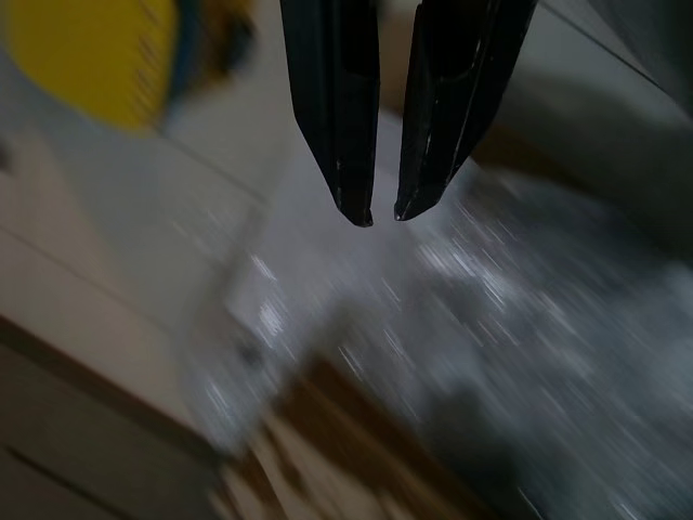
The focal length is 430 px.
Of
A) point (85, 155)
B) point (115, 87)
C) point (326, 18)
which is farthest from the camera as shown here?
point (85, 155)

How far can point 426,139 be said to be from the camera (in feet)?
0.253

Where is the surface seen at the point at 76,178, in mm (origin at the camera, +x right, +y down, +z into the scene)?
(-533, -179, 845)

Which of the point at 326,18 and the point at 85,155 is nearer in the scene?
the point at 326,18

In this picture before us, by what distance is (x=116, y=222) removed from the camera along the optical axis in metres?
0.866

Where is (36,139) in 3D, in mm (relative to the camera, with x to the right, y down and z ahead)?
(-578, -242, 797)

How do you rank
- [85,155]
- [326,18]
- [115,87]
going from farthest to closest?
1. [85,155]
2. [115,87]
3. [326,18]

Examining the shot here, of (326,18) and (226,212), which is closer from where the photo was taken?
(326,18)

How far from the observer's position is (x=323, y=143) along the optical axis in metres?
0.082

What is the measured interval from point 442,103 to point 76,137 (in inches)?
37.11

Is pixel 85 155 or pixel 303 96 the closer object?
pixel 303 96

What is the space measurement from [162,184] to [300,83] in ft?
2.758

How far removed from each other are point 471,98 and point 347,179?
29mm

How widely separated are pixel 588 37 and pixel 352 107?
2.449 feet

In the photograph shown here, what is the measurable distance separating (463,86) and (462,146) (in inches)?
0.57

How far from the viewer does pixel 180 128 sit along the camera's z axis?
0.850 metres

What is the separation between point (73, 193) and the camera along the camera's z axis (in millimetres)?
856

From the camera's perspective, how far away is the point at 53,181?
844mm

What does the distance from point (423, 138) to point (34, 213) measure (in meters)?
1.013

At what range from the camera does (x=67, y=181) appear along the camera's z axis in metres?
0.849

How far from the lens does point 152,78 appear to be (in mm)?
551

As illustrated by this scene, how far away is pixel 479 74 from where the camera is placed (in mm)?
67

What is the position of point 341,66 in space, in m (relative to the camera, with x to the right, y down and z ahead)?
(-0.001, -0.033, 0.069)
